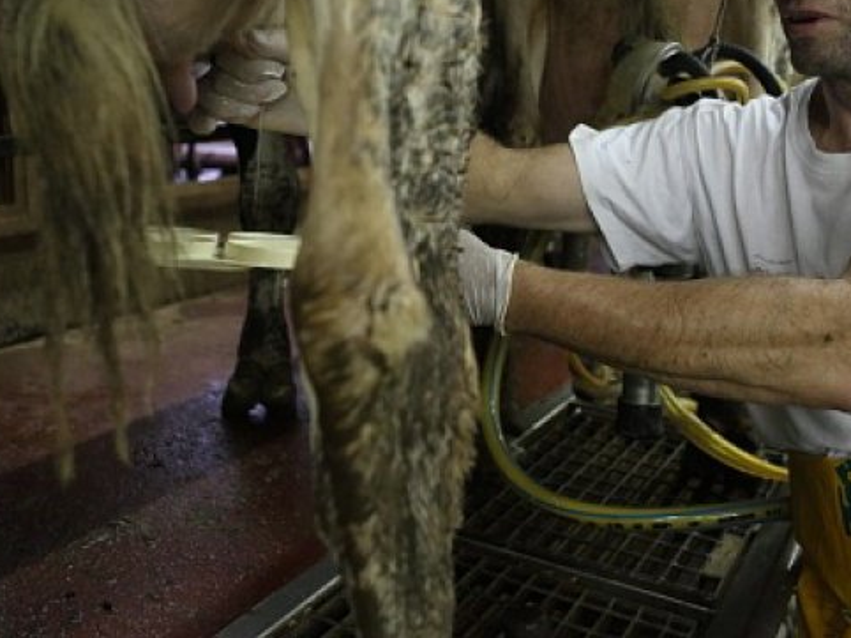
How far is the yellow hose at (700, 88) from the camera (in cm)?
210.5
